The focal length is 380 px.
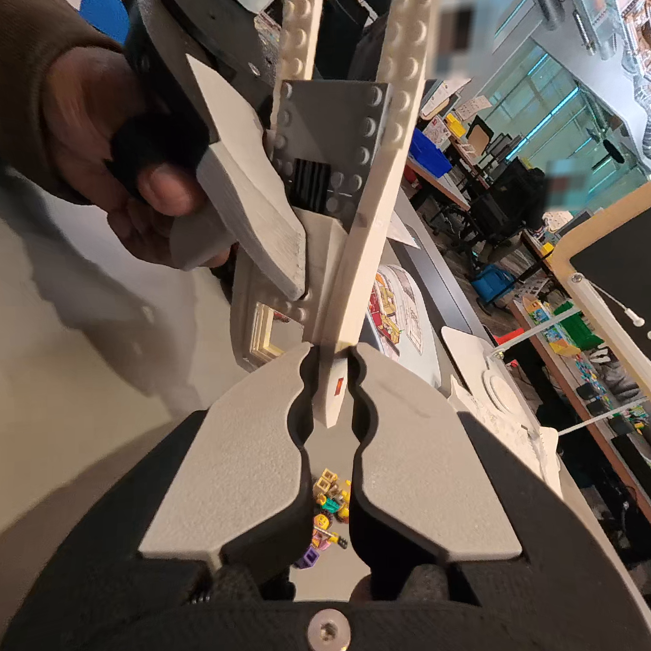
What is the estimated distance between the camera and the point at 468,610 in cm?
4.7

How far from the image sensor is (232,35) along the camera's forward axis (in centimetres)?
17.8

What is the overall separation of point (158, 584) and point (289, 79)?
154 millimetres

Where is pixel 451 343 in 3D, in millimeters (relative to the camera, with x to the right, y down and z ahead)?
(177, 30, 520)

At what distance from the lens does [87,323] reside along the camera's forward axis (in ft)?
0.71

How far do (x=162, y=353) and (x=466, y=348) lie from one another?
438mm

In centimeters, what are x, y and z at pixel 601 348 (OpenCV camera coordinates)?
(147.0, 14.0, 195.9)

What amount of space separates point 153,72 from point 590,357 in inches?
89.54

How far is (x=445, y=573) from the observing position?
5.7 centimetres

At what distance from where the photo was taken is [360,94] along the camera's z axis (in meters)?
0.13

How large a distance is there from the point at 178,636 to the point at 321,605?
0.062ft

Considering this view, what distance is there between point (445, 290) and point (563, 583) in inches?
24.78

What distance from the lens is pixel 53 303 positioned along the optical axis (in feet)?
0.70

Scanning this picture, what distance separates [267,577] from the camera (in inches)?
2.67

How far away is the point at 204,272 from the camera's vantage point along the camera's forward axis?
0.994ft

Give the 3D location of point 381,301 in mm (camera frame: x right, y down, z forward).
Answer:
(54, -19, 362)

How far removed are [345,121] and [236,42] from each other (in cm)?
8.1

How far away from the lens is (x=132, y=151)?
0.15 metres
